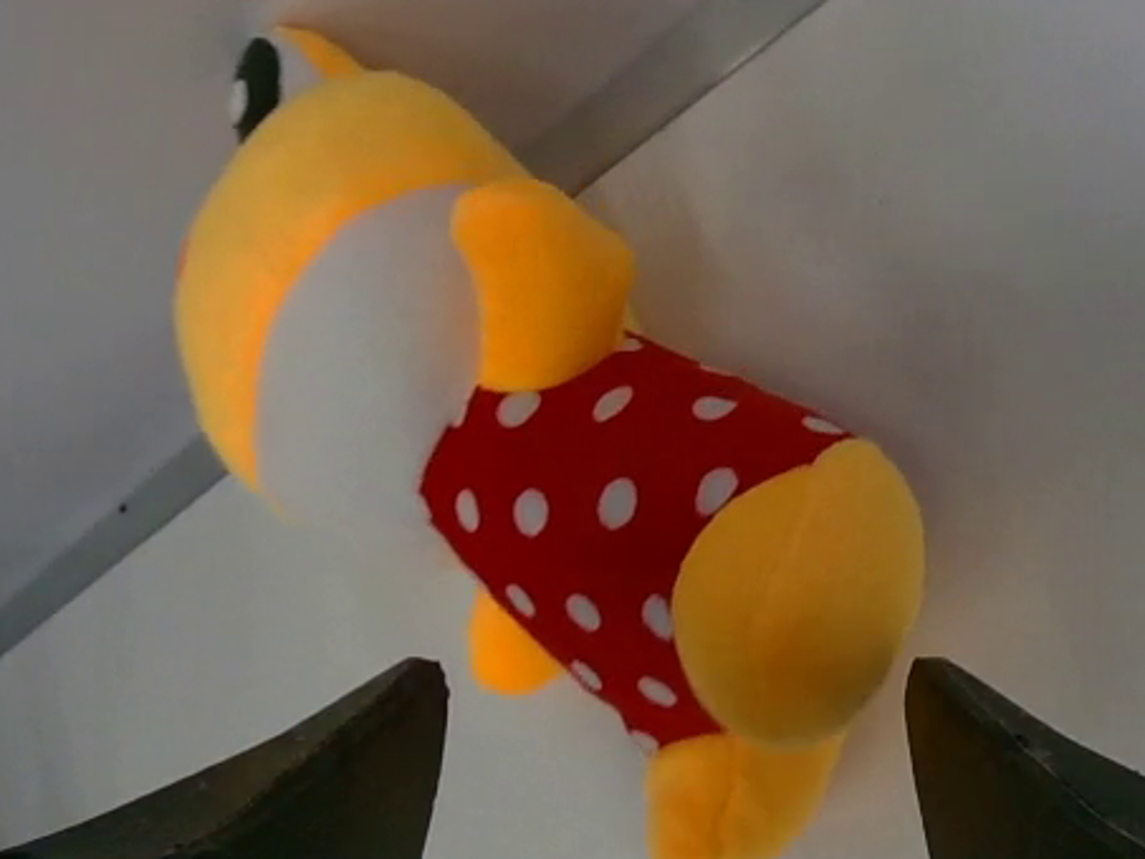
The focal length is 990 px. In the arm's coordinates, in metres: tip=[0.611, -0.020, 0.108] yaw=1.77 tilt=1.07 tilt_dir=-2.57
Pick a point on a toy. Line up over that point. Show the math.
Toy: pixel (405, 317)
Where the gripper would land: (876, 661)
Gap right in the picture ≈ -0.048 m
Gap up in the picture ≈ 0.060 m
Picture right, in the arm's axes = (cos(yaw), sin(yaw)) = (cos(1.77), sin(1.77)) = (-0.198, 0.980)
Picture up, in the arm's axes = (-sin(yaw), cos(yaw)) = (-0.980, -0.198)
Move = gap right × picture right + gap up × picture up = -0.048 × (-0.198, 0.980) + 0.060 × (-0.980, -0.198) = (-0.049, -0.059) m
Target = tip + move = (0.611, -0.020) + (-0.049, -0.059) = (0.562, -0.079) m
Distance to move = √((-0.049)² + (-0.059)²) = 0.077 m
Lined up already (within 0.02 m)? 0.077 ≥ 0.02, so no
